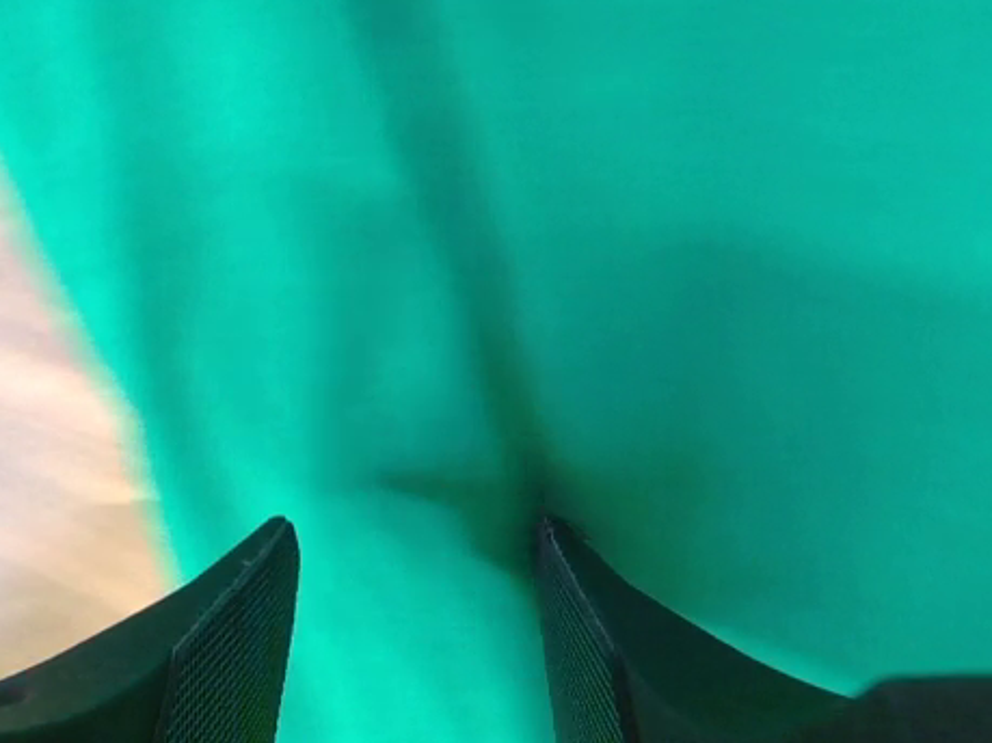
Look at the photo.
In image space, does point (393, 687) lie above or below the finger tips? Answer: below
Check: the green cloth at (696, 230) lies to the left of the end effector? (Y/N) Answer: N
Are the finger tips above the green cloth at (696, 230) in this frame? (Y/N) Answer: N
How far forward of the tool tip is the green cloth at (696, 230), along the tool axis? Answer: about 13 millimeters
